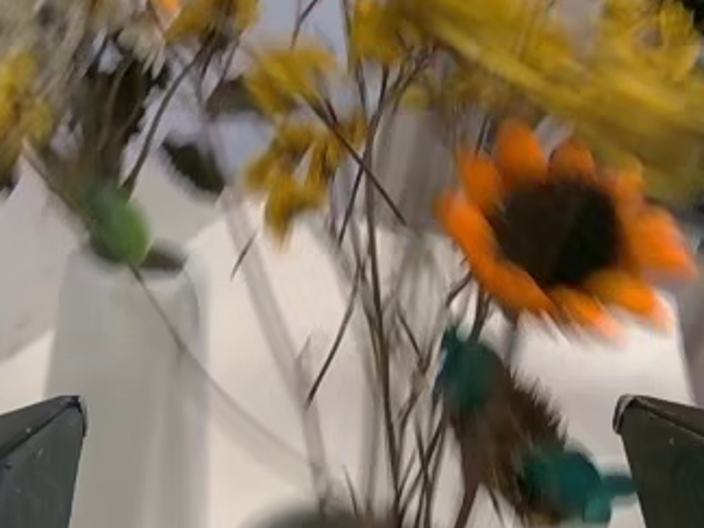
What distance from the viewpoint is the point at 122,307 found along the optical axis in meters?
0.246

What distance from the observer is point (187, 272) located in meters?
0.255

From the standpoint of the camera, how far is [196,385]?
0.269m

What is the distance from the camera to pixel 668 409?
97 millimetres

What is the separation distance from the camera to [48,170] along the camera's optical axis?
24.0 centimetres

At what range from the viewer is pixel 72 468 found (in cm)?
9.4

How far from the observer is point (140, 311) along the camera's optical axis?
0.248m

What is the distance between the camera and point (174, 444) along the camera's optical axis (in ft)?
0.879

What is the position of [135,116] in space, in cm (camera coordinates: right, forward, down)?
(-5.9, 23.3, -4.0)

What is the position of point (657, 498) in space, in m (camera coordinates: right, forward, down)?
(0.034, 0.098, 0.027)

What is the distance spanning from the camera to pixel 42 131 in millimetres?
229

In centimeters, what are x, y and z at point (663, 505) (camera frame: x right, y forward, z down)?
(3.5, 9.6, 2.7)
